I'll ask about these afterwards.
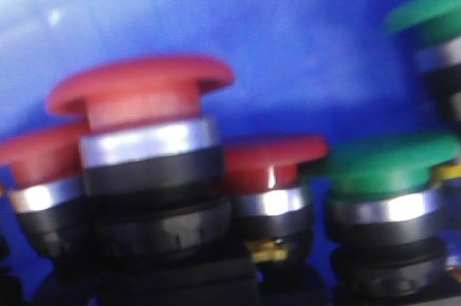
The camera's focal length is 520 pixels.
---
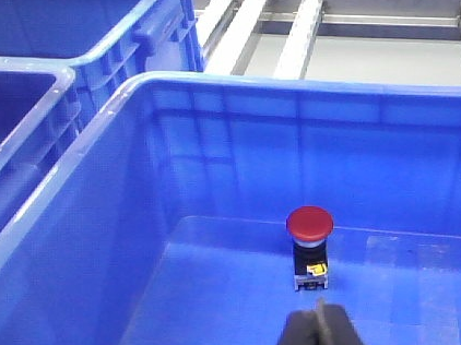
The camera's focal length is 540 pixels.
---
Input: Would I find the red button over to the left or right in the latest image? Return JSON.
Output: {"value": "right"}
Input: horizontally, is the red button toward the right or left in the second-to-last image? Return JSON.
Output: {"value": "left"}
